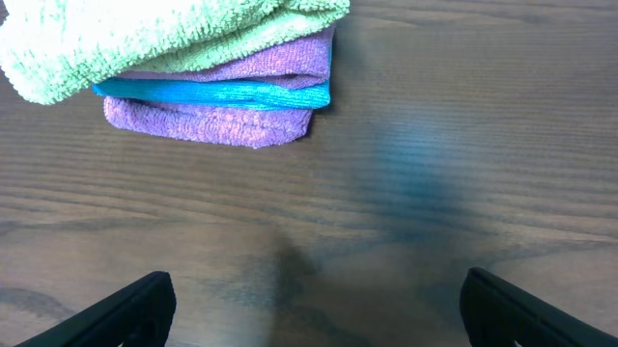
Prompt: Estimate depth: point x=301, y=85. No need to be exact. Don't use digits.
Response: one hundred eighty-seven millimetres

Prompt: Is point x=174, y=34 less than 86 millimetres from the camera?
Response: no

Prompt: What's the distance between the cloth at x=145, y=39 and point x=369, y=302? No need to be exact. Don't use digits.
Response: one hundred sixty-eight millimetres

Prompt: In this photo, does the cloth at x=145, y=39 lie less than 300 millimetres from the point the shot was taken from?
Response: yes

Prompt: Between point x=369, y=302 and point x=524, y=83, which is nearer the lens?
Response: point x=369, y=302

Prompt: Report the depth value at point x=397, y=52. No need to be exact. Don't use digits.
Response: two hundred fifty millimetres

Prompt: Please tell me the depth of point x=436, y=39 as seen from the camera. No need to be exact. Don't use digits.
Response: two hundred fifty-three millimetres

